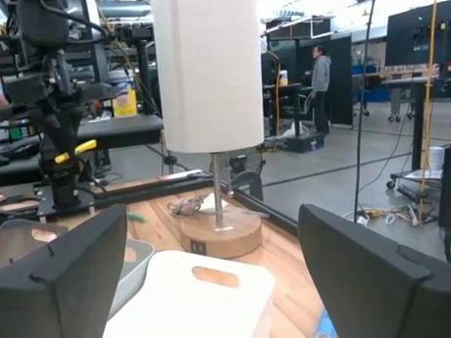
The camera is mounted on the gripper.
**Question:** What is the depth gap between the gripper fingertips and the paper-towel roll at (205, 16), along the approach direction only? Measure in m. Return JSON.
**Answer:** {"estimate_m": 0.331}

